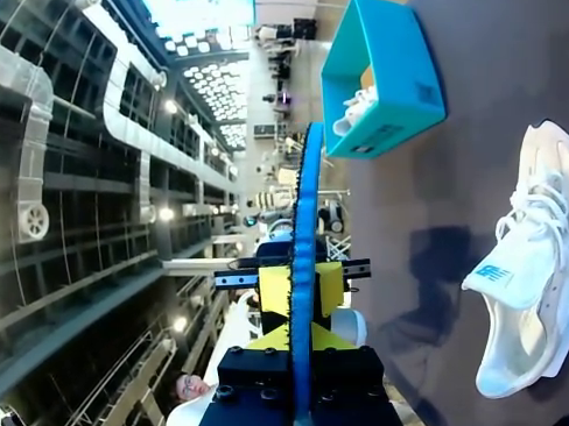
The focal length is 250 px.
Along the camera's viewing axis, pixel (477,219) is 0.29 m out.
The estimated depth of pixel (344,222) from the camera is 3.54 m.
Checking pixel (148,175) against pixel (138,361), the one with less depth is pixel (138,361).
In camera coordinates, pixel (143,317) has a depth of 4.91 m.
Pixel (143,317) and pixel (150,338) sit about 0.60 m from each other.
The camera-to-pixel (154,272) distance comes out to 5.32 m.
